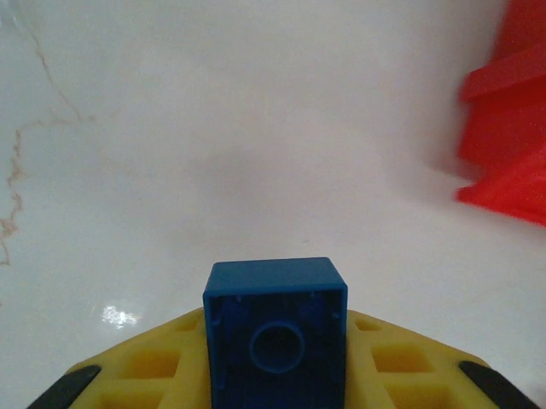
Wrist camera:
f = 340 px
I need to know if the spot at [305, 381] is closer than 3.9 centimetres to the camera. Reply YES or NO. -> NO
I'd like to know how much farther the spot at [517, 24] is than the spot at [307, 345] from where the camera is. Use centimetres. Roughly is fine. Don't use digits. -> Seven centimetres
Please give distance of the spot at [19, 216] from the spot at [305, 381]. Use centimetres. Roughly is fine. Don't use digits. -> Fourteen centimetres
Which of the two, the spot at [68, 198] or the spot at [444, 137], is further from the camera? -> The spot at [444, 137]
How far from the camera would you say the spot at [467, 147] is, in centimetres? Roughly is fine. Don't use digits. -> Sixteen centimetres
